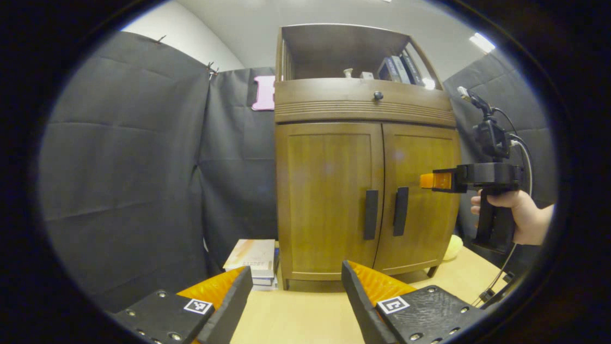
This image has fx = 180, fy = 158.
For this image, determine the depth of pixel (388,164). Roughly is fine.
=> 44 cm
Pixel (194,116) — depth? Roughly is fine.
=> 91 cm
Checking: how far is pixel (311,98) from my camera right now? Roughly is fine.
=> 46 cm
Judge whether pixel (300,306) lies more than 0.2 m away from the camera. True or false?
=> true
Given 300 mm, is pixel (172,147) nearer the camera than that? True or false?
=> false
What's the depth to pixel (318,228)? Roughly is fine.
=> 46 cm
